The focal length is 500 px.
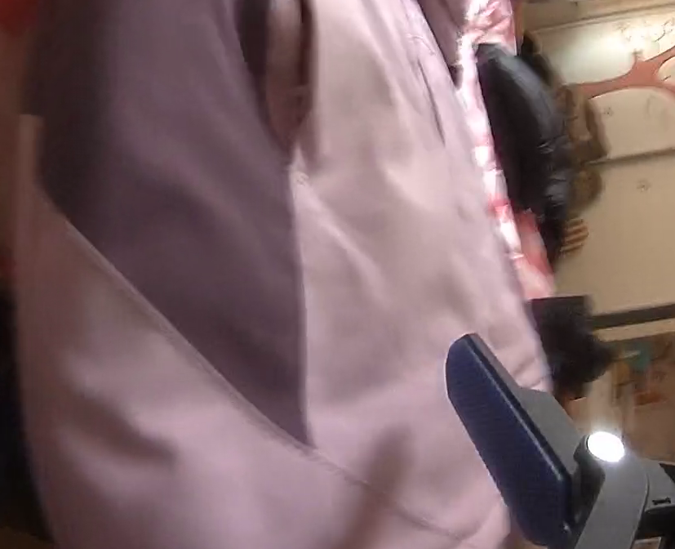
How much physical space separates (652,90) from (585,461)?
81.58 inches

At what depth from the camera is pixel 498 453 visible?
0.327ft

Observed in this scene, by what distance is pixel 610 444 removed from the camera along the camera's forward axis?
7.9cm

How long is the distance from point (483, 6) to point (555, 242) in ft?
2.045

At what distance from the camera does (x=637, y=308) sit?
60.26 inches

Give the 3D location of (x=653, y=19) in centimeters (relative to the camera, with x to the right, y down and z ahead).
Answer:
(139.4, -97.3, 161.4)

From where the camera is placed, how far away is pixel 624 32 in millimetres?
1674

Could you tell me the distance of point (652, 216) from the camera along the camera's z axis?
1.563 m

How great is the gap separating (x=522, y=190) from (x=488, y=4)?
1.697 feet

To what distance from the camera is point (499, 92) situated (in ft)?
2.849

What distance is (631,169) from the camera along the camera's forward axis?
63.86 inches

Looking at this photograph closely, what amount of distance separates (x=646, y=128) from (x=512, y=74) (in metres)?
1.147

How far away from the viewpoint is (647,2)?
5.217 feet

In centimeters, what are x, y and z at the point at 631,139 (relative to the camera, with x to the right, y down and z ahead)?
(114.1, -45.4, 163.3)

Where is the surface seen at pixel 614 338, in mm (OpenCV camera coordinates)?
(986, 251, 1585)

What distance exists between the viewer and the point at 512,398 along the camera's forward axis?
0.098 metres

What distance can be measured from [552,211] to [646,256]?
0.688 m
